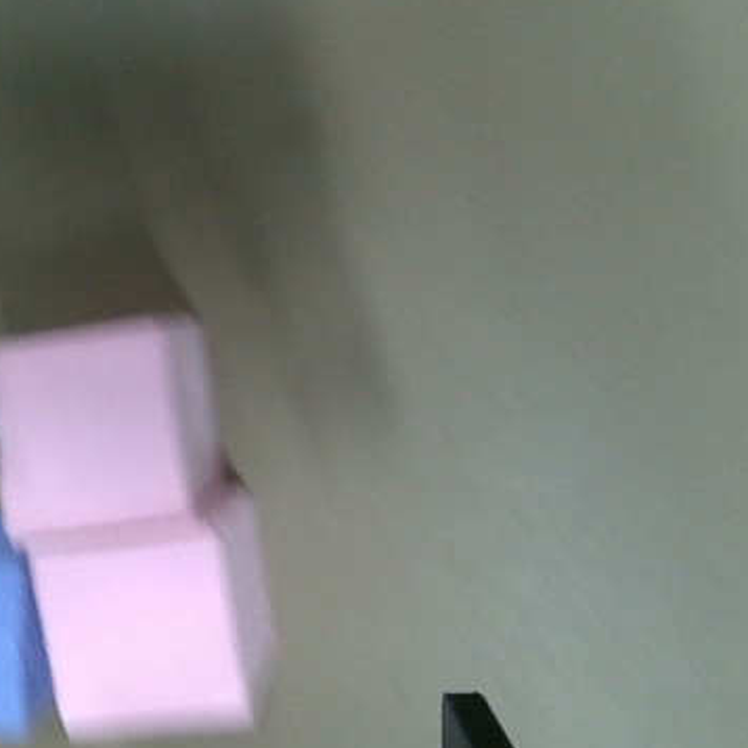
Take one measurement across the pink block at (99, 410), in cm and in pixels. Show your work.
Physical size: about 5.8 cm
Endpoints: (86, 327), (117, 520)
Size in the image = sqrt((117 - 86)^2 + (520 - 327)^2) = 195 px
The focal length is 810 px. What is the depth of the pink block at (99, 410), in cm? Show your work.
Depth = focal length * physical size / size in the image = 810 * 5.8 / 195 = 24.1 cm
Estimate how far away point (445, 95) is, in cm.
28.2
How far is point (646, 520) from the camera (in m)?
0.288
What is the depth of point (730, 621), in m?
0.288
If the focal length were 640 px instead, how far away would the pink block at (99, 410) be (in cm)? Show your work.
Depth = focal length * physical size / size in the image = 640 * 5.8 / 195 = 19.0 cm
